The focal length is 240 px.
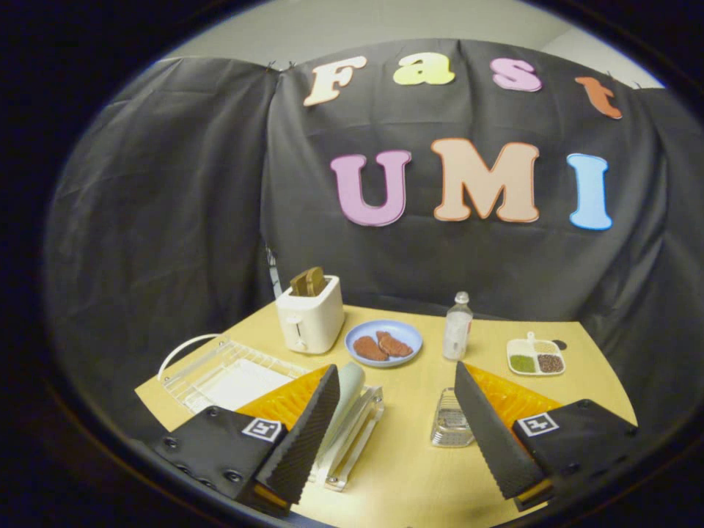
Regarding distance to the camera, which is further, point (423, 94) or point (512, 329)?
point (423, 94)

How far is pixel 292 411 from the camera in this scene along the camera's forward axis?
8.6 centimetres

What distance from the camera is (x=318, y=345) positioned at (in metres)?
0.55

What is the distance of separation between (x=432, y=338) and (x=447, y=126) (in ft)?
2.58

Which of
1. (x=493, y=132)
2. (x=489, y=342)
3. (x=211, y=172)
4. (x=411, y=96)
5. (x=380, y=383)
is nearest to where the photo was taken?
(x=380, y=383)

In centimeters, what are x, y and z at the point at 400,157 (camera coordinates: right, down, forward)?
(15.0, -42.7, 74.6)

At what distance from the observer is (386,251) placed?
2.850 feet

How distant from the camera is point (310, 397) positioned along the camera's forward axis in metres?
0.10

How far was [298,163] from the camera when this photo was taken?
891 millimetres

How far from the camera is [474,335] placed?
1.873 feet

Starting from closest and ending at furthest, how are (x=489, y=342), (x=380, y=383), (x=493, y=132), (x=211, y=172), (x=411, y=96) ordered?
(x=380, y=383)
(x=489, y=342)
(x=493, y=132)
(x=411, y=96)
(x=211, y=172)

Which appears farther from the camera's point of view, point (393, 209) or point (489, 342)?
point (393, 209)

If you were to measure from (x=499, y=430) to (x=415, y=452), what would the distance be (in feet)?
1.11

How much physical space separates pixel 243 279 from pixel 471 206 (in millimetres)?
917

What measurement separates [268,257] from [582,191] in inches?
49.96

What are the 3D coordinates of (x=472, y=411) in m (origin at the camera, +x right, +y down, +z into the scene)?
(0.055, 0.085, 0.086)

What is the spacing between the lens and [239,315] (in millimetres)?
912

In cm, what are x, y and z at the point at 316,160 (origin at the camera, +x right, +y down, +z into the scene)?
(-15.9, -46.5, 86.4)

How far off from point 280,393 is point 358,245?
820 millimetres

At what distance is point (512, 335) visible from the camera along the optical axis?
0.53m

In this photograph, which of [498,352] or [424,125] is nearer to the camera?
[498,352]

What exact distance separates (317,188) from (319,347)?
664mm

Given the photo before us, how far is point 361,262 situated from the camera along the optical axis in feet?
3.02
